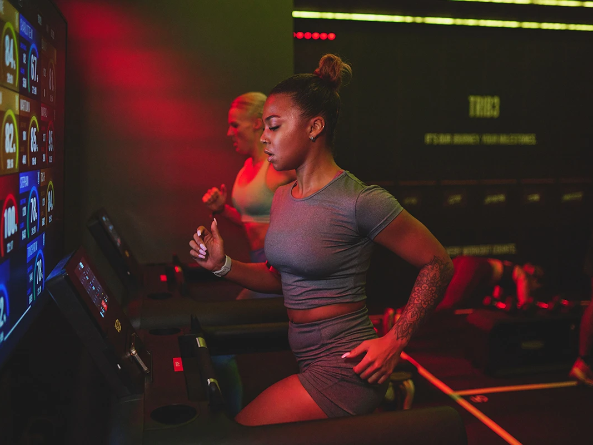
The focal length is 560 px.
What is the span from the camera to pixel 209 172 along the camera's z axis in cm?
374

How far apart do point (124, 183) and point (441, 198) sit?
104 inches

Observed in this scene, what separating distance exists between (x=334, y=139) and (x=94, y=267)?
0.78 m

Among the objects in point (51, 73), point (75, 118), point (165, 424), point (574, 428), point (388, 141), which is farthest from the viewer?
point (388, 141)

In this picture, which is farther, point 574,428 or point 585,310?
point 585,310

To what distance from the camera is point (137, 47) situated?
3.54 meters

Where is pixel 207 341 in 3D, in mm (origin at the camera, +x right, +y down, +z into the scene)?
(-318, 422, 1972)

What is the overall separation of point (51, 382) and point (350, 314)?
1026mm

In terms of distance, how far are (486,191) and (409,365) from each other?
321cm

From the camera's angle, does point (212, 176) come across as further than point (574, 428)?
Yes

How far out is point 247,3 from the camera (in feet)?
12.0

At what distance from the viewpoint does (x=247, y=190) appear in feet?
9.76

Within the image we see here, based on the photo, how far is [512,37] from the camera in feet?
15.7

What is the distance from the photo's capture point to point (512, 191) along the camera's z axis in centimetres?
492

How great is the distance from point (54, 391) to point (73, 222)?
76.6 inches

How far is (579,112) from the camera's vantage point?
5.00m

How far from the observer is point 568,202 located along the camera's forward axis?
5.06 m

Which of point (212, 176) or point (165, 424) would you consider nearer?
point (165, 424)

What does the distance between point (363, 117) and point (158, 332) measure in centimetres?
316

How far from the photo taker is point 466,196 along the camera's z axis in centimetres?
481

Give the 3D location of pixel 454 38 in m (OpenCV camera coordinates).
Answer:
(1.32, -1.55, 4.67)

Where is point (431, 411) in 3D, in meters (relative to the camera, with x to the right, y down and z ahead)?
(0.32, 0.45, 1.32)

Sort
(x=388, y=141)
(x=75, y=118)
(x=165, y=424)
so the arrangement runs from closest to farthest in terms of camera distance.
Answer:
1. (x=165, y=424)
2. (x=75, y=118)
3. (x=388, y=141)
